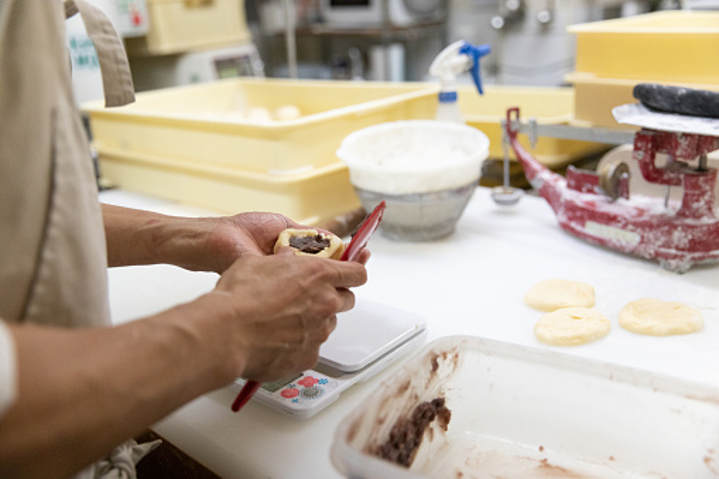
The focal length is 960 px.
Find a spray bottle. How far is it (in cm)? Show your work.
Location: (449, 72)
Opposite edges: (442, 120), (465, 41)
Size in the image = sqrt((465 - 442)^2 + (120 - 41)^2) = 82 px
Physical size: about 11.7 cm
Depth = focal length * physical size / size in the image = 960 * 11.7 / 82 = 137.0 cm
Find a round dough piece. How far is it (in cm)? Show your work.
Location: (660, 318)
Opposite edges: (619, 315), (702, 320)
Size in the image = sqrt((702 - 619)^2 + (320 - 315)^2) = 83 px
Physical size: about 8.8 cm
Depth = focal length * physical size / size in the image = 960 * 8.8 / 83 = 101.8 cm
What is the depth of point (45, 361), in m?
0.70
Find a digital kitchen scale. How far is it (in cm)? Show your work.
Location: (346, 358)
Opposite edges: (271, 407), (417, 314)
Size in the image = sqrt((417 - 271)^2 + (407 - 314)^2) = 173 px
Physical size: about 17.3 cm
Depth = focal length * physical size / size in the image = 960 * 17.3 / 173 = 96.0 cm
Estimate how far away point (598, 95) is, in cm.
131.8
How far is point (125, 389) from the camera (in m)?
0.72
